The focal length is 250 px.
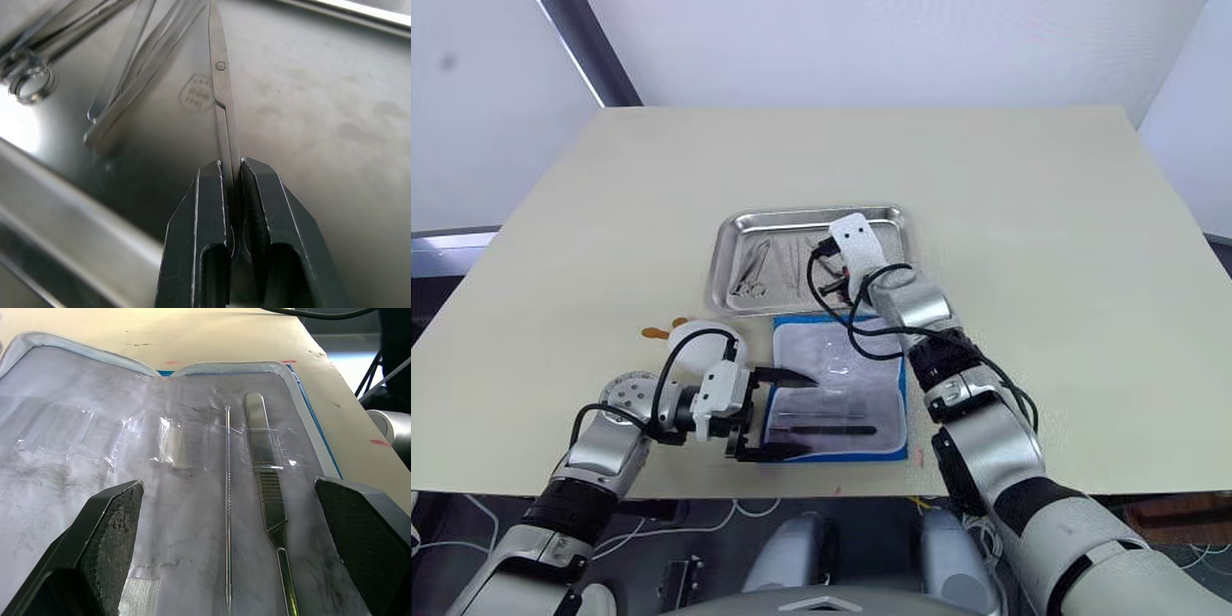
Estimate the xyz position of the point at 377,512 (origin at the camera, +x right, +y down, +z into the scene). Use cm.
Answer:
(4.4, 1.3, 6.5)

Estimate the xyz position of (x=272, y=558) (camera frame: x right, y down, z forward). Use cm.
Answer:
(2.3, 3.4, 8.9)

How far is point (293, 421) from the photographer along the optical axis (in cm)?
14.2

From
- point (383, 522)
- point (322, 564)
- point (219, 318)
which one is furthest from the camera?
point (219, 318)

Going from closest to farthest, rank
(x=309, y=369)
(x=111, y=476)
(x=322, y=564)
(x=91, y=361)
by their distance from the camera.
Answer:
1. (x=322, y=564)
2. (x=111, y=476)
3. (x=91, y=361)
4. (x=309, y=369)

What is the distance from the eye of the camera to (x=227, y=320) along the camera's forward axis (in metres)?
0.273

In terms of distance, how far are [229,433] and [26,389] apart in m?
0.110

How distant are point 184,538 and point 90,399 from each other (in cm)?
10.0

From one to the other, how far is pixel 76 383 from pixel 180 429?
0.071 meters

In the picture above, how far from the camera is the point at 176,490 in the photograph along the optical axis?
10.7cm

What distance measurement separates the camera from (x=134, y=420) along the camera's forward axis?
0.453ft

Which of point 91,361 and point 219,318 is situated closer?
point 91,361

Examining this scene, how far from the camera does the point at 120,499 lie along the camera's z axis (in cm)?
7.9

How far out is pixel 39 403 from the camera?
0.128 metres

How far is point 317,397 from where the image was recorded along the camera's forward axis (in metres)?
0.167

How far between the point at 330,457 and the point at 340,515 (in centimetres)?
4.7

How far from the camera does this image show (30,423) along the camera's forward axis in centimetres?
12.0

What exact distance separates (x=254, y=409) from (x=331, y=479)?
68 mm

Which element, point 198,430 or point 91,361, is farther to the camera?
point 91,361

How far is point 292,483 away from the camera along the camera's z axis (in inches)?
4.42

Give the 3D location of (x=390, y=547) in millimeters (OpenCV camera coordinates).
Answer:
(45, 21, 61)

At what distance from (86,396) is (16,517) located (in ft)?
0.259
